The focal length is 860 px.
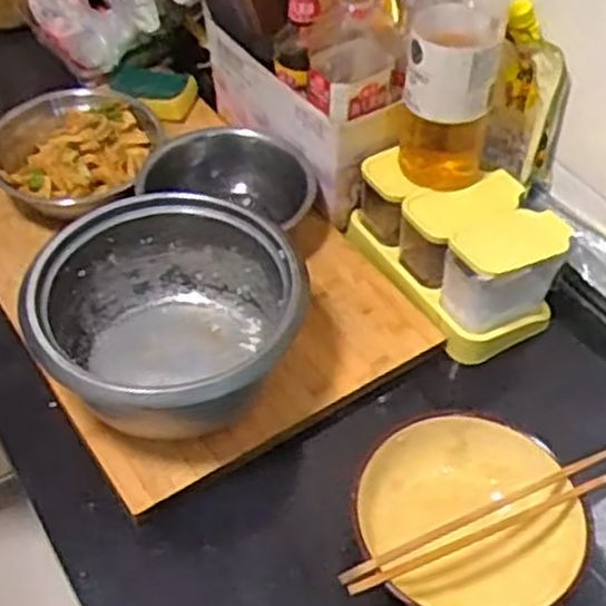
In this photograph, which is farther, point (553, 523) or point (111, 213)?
point (111, 213)

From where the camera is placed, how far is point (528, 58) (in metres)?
0.806

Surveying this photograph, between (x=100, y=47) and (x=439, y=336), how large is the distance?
554mm

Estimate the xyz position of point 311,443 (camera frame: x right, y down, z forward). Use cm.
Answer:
(0.7, 12.5, 75.7)

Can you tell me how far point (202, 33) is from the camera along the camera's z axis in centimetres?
100.3

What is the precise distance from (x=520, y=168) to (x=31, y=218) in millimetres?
498

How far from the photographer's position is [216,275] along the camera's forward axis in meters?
0.810

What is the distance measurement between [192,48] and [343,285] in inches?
14.24

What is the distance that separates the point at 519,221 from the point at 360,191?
16.2cm

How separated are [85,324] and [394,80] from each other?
37.3 centimetres

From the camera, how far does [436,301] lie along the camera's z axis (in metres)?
0.828

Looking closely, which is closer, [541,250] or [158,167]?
[541,250]

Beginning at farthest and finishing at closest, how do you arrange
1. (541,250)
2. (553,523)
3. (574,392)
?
(574,392) > (541,250) > (553,523)

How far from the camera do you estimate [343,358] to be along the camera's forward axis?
787mm

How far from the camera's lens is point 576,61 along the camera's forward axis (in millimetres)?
832

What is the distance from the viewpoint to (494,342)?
808 mm

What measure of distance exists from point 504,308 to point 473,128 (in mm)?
170

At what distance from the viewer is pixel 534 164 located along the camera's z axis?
0.838m

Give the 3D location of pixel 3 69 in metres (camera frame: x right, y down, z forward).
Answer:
(-0.422, -0.329, 1.213)

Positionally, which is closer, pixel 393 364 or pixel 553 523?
pixel 553 523

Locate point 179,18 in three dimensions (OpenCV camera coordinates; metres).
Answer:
(-0.143, -0.330, 1.007)

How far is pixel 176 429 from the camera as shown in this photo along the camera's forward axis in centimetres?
72.4

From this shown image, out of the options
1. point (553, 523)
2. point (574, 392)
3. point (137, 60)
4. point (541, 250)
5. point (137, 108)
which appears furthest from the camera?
point (137, 60)
